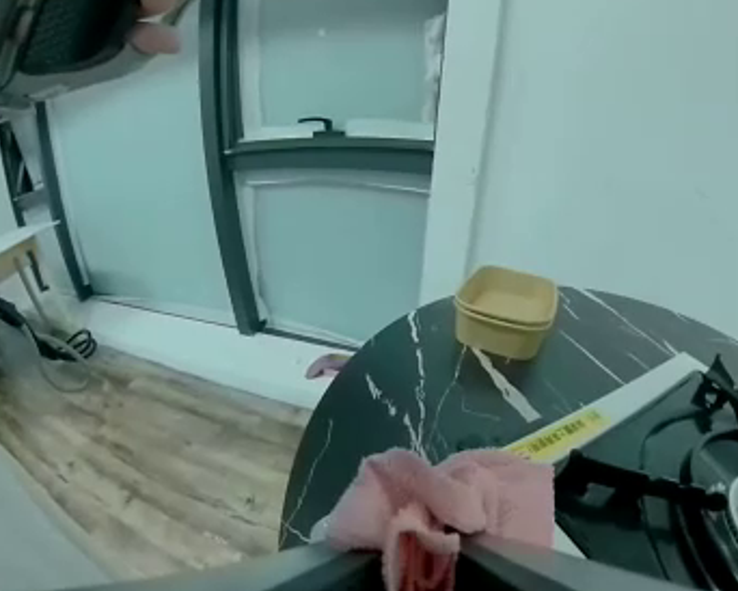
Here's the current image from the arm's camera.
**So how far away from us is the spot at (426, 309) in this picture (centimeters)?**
46.2 cm

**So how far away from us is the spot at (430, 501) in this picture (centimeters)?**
8.4 cm

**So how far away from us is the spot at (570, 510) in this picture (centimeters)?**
10.0 cm

